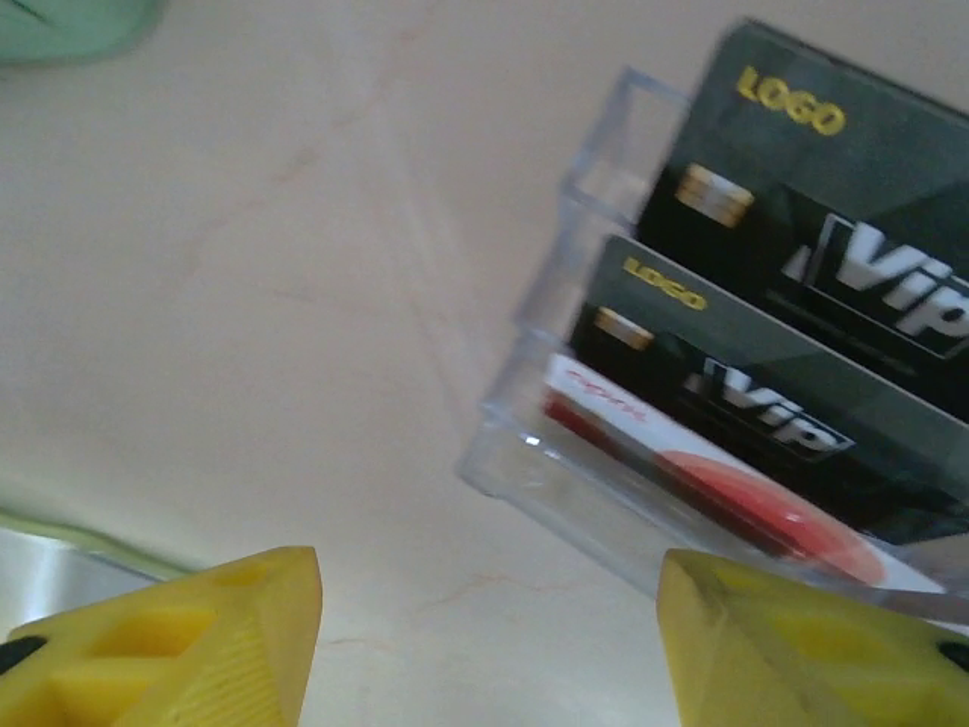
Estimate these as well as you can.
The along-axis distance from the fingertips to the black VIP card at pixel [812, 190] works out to 0.027 meters.
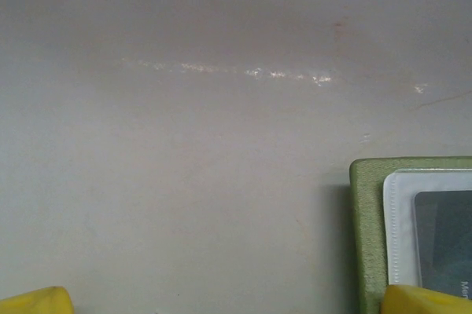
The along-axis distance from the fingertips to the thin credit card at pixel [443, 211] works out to 0.018 meters.
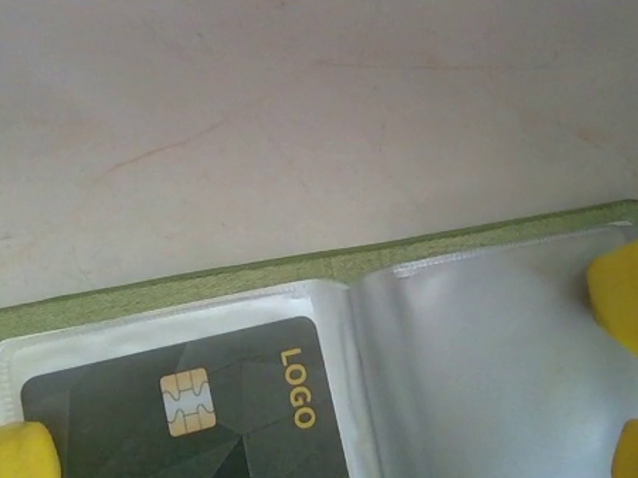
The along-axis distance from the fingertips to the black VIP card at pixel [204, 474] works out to 0.007 meters.
